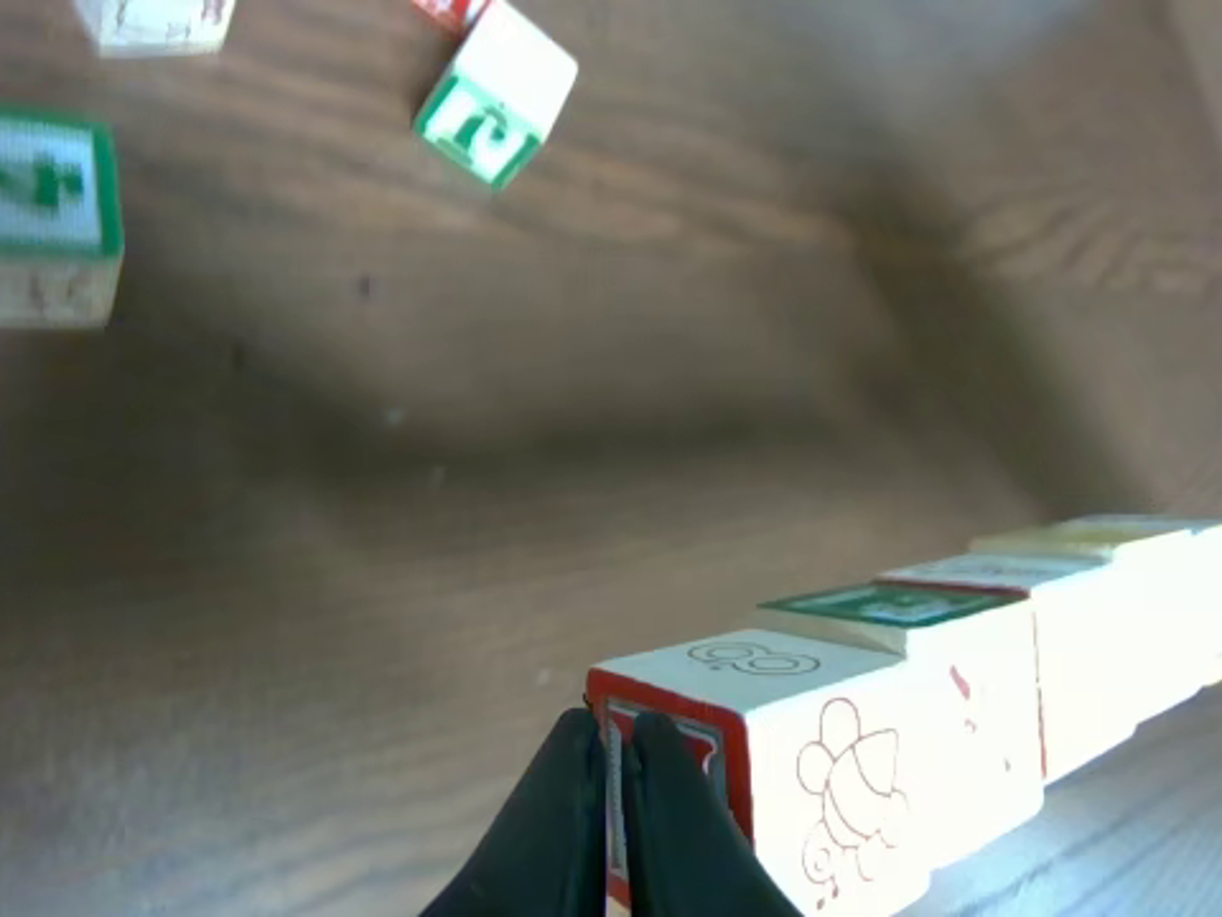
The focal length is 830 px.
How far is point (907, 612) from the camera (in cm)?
11.9
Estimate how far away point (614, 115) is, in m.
0.282
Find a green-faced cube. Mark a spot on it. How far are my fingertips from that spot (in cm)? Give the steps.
Where the fingertips would meet: at (612, 752), depth ≈ 9.5 cm
Green-faced cube: at (16, 194), depth ≈ 14.3 cm
Ahead = object depth - fingertip depth = 14.3 - 9.5 = 4.8 cm
Right of the fingertips ≈ -10.5 cm
Down from the fingertips ≈ -8.0 cm
Distance = √(ahead² + right² + down²) = √(4.8² + (-10.5)² + (-8.0)²) = 14.0 cm
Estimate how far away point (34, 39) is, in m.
0.180
